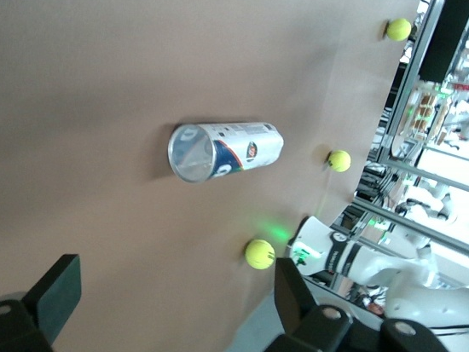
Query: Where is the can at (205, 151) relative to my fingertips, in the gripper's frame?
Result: Move the gripper 1.8 cm right, 4.0 cm up and 25.6 cm forward.
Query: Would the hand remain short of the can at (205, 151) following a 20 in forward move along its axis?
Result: no
